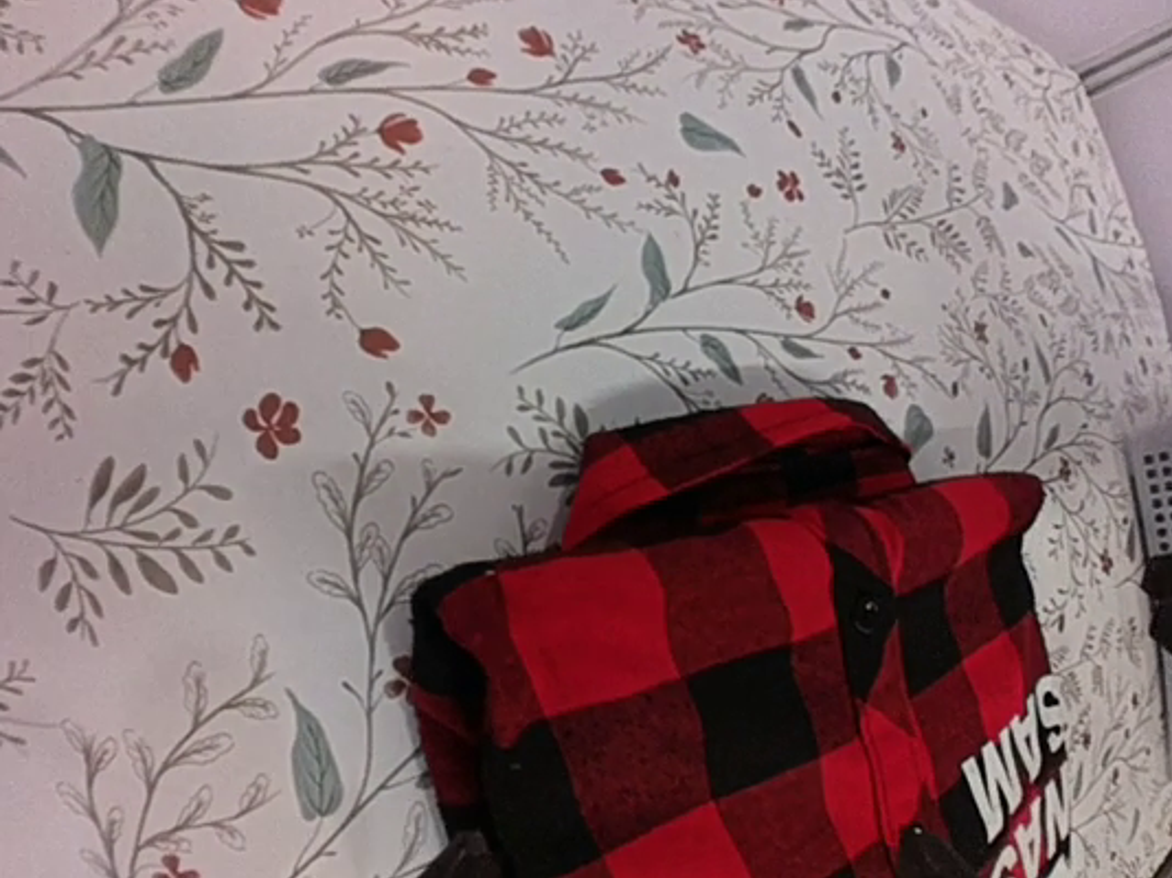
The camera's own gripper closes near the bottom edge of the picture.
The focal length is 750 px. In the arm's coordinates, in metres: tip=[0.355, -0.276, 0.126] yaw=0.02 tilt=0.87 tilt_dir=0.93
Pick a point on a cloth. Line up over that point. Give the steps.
Cloth: at (773, 659)
Spot straight below the gripper: (490, 776)
Gap right in the image ~ 0.085 m
Gap up in the image ~ 0.027 m
Image right, in the arm's axes = (cos(yaw), sin(yaw)) = (cos(0.02), sin(0.02)) = (1.000, 0.020)
Image up, in the arm's axes = (-sin(yaw), cos(yaw)) = (-0.020, 1.000)
Move = gap right * image right + gap up * image up = 0.085 * (1.000, 0.020) + 0.027 * (-0.020, 1.000) = (0.084, 0.029) m
New position = tip + move = (0.355, -0.276) + (0.084, 0.029) = (0.439, -0.247) m
Length of the move = sqrt(0.084**2 + 0.029**2) = 0.089 m
Lined up before moving (within 0.02 m)? 0.089 >= 0.02, so no
